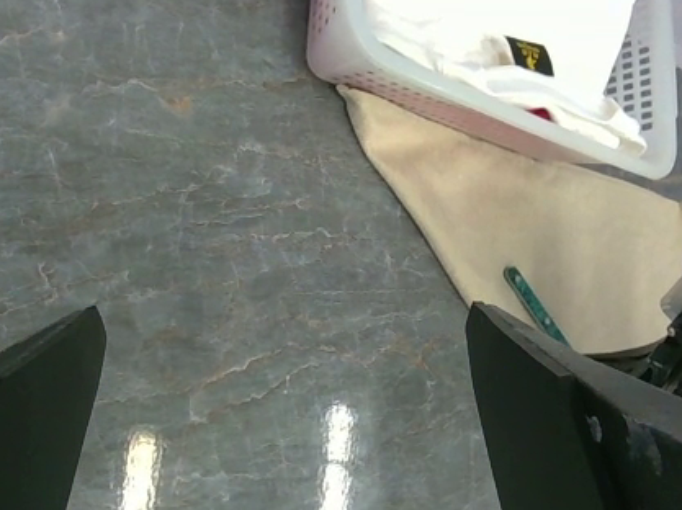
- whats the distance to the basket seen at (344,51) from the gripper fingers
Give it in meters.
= 0.29
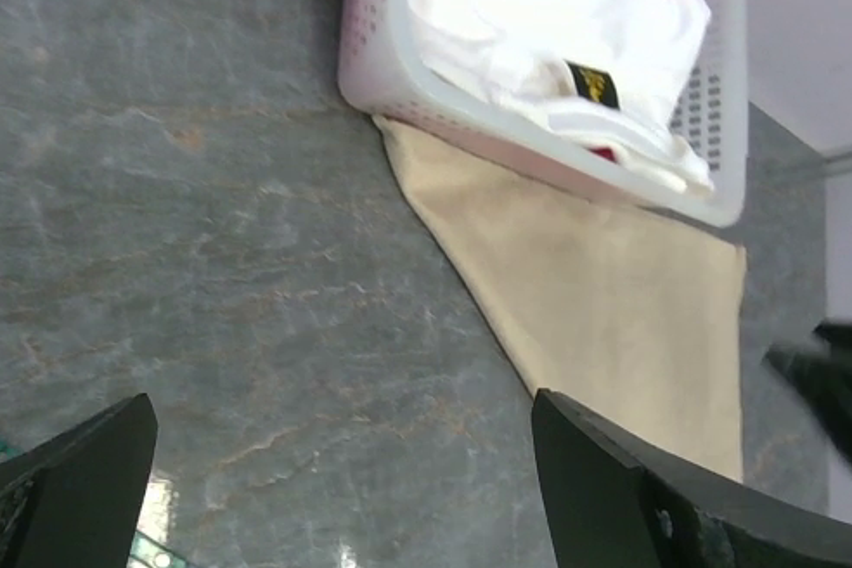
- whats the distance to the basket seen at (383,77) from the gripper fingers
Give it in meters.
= 0.26
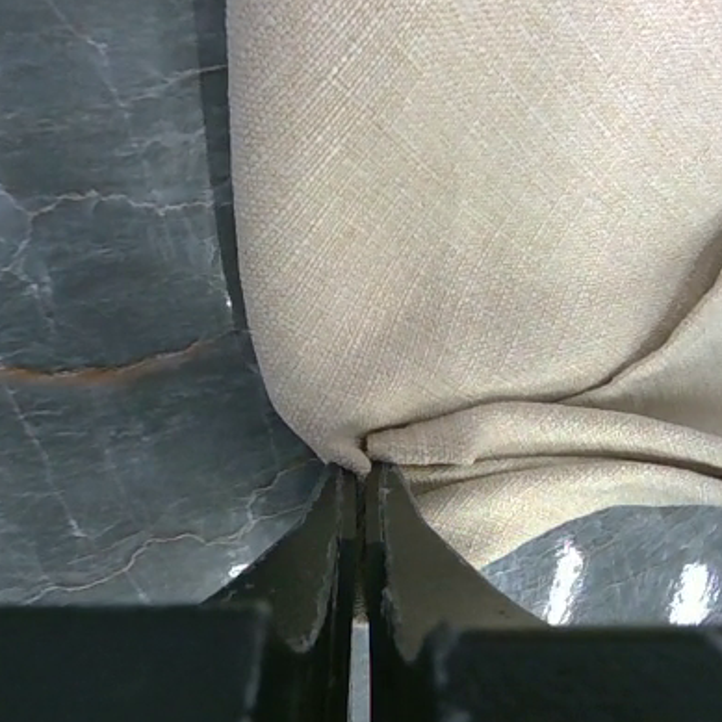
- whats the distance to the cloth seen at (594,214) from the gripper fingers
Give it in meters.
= 0.07
